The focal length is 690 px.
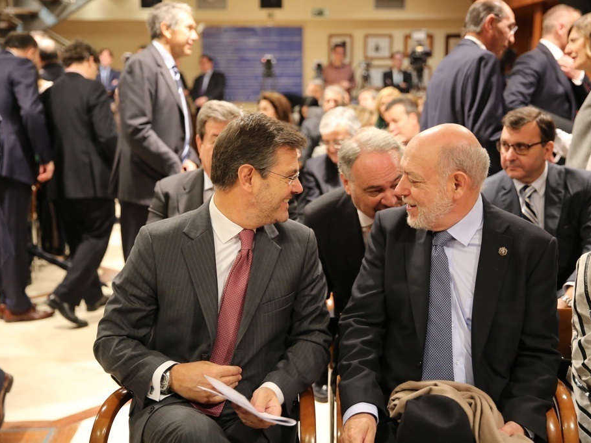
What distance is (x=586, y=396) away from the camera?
2002 mm

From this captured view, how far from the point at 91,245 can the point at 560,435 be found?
139 inches

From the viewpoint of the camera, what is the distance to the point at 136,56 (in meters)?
3.70

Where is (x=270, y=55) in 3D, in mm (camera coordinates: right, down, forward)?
(-475, -3197, 13238)

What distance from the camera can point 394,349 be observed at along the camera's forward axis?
200 centimetres

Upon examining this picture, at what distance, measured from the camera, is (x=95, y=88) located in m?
4.72

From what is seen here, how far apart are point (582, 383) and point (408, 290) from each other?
0.58 meters

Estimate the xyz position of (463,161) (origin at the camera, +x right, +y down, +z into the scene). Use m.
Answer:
(0.48, -0.17, 1.96)

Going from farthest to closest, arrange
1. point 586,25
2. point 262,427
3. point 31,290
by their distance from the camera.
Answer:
point 31,290 > point 586,25 > point 262,427

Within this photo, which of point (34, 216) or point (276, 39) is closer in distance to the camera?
point (34, 216)

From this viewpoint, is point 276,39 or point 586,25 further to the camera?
point 276,39

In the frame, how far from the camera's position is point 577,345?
2.00 meters

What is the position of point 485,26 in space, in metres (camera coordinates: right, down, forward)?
(1.01, -1.04, 3.66)

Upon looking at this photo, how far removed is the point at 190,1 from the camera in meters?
13.0

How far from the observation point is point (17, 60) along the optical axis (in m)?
4.48

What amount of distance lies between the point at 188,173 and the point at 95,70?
2.52 m

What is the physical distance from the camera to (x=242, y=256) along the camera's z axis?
196 centimetres

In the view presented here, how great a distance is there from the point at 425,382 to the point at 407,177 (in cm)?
59

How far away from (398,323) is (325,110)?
4403mm

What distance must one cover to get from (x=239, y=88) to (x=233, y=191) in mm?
12119

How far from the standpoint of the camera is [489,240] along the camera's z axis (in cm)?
193

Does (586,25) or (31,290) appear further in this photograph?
(31,290)

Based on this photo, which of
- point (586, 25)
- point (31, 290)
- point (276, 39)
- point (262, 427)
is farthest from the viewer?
point (276, 39)
